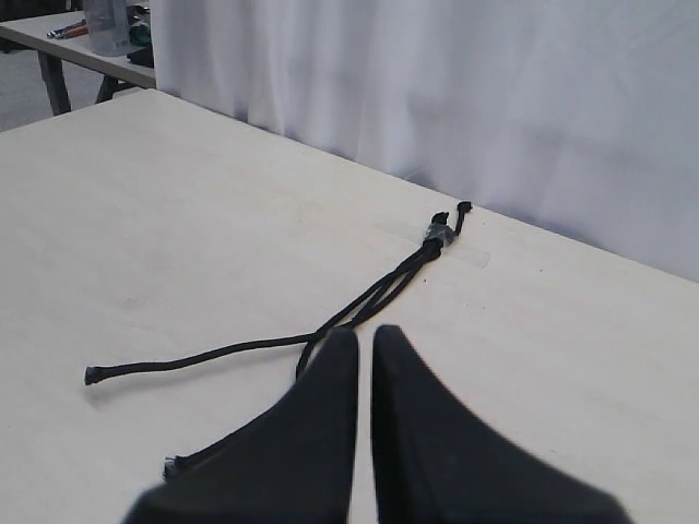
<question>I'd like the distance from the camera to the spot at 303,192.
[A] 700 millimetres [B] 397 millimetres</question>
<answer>A</answer>
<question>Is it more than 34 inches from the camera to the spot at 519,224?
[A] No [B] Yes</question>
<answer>A</answer>
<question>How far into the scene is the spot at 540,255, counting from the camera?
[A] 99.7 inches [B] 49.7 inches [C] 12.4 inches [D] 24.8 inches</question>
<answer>D</answer>
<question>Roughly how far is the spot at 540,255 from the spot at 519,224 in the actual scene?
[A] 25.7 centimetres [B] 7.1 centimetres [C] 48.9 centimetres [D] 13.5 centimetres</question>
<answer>B</answer>
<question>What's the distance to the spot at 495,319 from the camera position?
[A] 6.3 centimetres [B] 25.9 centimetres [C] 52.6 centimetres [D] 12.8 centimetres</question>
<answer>C</answer>
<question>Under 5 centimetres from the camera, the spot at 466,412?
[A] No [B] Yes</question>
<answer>A</answer>
